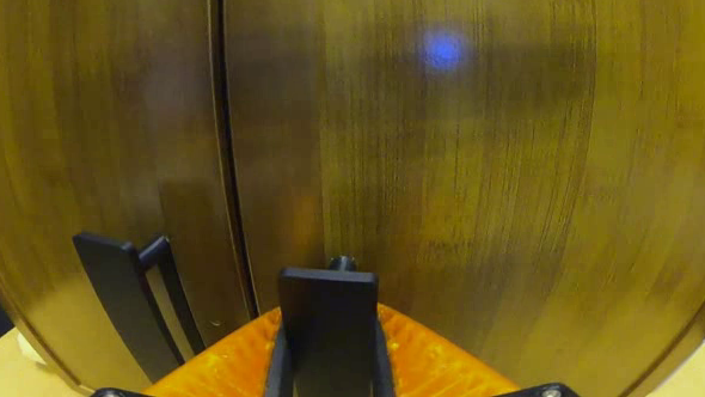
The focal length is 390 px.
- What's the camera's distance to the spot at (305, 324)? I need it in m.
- about 0.132 m
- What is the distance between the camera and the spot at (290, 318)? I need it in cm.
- about 13.2 cm
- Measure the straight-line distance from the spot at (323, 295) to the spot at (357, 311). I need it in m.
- about 0.014 m
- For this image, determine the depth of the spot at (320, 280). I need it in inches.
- about 4.9 in
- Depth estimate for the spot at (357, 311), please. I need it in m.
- about 0.128 m
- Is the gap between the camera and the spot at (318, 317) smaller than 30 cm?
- yes
